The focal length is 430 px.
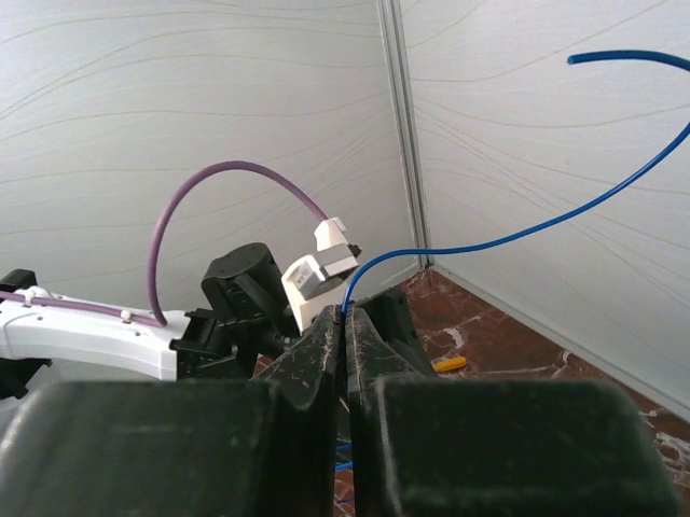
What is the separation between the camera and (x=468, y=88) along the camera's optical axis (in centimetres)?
74.5

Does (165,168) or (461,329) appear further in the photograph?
(461,329)

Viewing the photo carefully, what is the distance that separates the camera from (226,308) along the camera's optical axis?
40.8cm

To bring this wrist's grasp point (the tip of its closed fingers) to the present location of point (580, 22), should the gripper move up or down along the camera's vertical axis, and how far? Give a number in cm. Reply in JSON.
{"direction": "up", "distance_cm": 31.9}

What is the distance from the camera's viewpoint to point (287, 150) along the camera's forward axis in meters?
0.85

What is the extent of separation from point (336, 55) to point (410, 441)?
35.37 inches

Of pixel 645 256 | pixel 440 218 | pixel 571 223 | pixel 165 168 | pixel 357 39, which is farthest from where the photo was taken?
pixel 440 218

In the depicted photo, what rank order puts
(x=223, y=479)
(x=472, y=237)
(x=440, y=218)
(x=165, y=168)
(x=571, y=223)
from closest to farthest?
(x=223, y=479) < (x=571, y=223) < (x=165, y=168) < (x=472, y=237) < (x=440, y=218)

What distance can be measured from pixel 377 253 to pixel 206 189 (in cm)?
44.6

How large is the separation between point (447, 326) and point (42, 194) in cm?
77.6

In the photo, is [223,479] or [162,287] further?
[162,287]

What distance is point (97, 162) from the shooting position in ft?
2.30

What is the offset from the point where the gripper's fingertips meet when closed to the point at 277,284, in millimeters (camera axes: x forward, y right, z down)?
(251, -61, 4)

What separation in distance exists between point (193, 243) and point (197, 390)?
0.85 m

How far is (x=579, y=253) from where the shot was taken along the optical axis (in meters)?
0.69

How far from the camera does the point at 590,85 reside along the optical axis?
1.795 feet

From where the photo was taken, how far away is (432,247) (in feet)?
3.59

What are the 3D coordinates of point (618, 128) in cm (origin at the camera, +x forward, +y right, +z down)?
(54.1, 34.9, -17.2)

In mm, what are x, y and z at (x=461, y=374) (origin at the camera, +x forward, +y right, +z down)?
(772, 209, 206)

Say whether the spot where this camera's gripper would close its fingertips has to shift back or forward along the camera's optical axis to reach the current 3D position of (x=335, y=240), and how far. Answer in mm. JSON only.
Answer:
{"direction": "forward", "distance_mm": 199}

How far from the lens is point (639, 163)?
53.5 cm

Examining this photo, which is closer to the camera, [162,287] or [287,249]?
[162,287]

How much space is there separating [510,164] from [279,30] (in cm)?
47.7

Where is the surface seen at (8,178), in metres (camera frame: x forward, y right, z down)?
(0.654, -0.531, -0.131)

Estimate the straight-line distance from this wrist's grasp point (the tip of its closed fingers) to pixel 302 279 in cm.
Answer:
19.2

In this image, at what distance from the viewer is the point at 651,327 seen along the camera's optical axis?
629 mm

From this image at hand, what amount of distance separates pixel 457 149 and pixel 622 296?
0.40 metres
